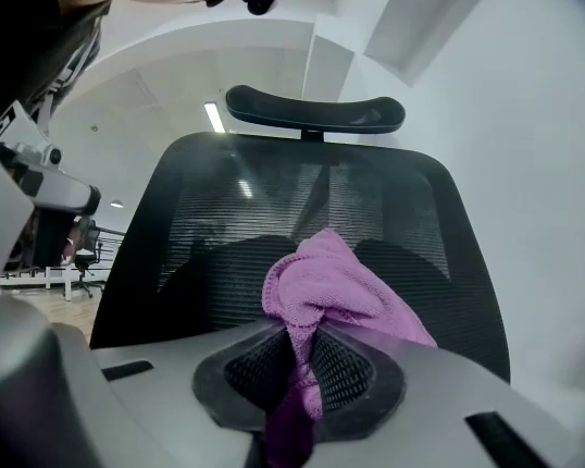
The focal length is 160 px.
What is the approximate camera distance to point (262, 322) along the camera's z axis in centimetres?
8.9

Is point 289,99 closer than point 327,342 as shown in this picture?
No

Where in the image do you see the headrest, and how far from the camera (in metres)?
[315, 110], 0.273 metres

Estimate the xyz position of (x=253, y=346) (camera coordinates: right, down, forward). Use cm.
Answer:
(-1.8, 5.1, 6.5)

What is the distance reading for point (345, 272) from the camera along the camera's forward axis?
9.9cm

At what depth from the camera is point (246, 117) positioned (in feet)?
0.84

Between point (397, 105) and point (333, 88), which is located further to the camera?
point (333, 88)

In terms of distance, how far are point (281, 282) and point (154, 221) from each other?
0.17m

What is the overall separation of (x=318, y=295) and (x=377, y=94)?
0.55 metres

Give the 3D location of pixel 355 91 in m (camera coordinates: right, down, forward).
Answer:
(0.202, -0.479, 0.428)

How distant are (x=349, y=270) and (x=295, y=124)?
0.28 metres

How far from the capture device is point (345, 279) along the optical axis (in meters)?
0.10

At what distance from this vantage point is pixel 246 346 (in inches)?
2.50

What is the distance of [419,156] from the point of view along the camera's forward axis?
267 millimetres

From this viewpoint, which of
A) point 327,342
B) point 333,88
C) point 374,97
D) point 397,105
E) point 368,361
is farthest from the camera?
point 333,88

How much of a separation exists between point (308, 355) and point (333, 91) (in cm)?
92.1

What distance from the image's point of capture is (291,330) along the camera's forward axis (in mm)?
86

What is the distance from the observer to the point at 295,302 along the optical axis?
91mm
